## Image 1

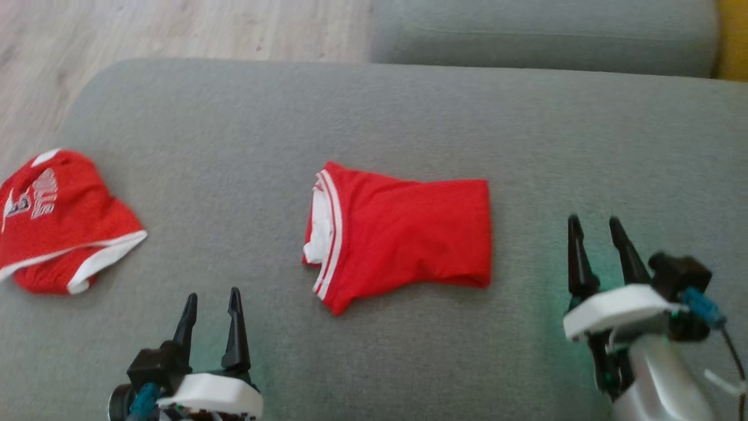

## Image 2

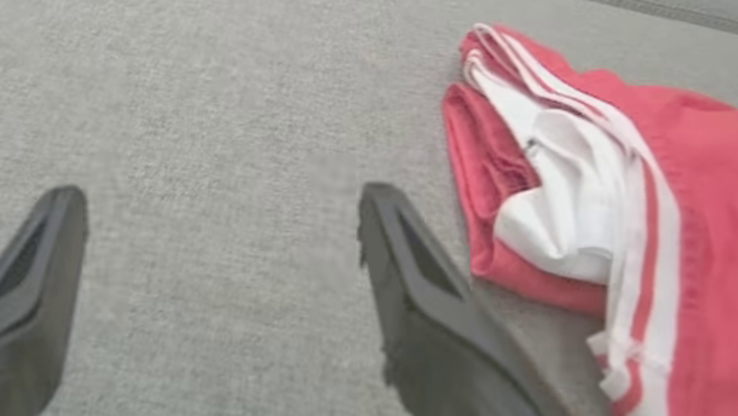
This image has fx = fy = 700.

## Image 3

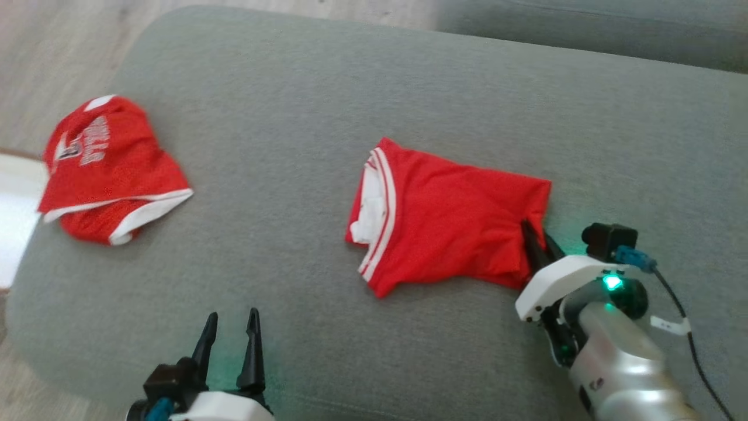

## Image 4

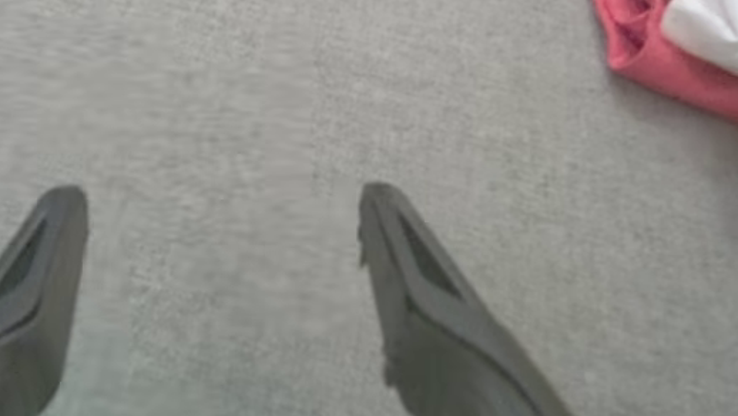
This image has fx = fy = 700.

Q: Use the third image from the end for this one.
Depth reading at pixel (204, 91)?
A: 24.0 cm
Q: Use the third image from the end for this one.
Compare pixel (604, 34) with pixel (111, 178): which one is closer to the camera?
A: Pixel (111, 178)
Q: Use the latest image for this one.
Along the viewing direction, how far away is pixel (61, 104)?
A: 15.0 cm
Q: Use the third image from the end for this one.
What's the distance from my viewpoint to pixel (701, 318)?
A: 19.1 cm
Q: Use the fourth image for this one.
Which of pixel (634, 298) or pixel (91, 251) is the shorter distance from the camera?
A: Pixel (91, 251)
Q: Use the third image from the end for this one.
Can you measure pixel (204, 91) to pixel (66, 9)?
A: 7.7 cm
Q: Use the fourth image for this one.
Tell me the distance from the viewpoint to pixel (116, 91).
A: 15.8 cm
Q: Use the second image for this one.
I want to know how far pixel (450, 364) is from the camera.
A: 8.3 cm
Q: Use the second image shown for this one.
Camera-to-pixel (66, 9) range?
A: 26.0 cm
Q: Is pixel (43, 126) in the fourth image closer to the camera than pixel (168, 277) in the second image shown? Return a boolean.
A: True
